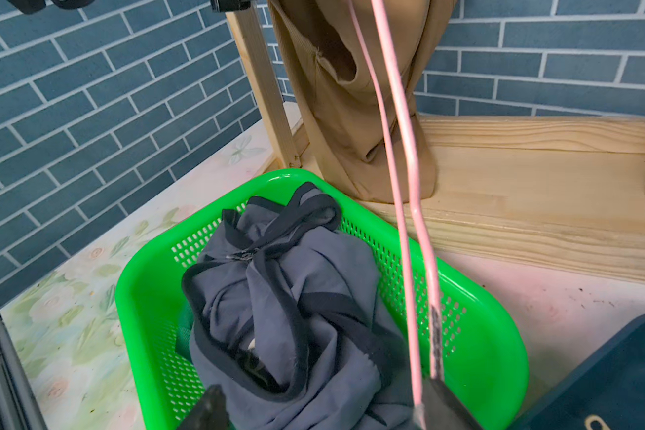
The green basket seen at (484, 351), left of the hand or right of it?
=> Relative to the gripper, the green basket seen at (484, 351) is on the right.
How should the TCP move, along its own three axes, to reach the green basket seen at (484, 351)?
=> In the gripper's frame, the offset from the fingertips to the green basket seen at (484, 351) is 13.2 cm right, 12.7 cm down and 12.7 cm forward.
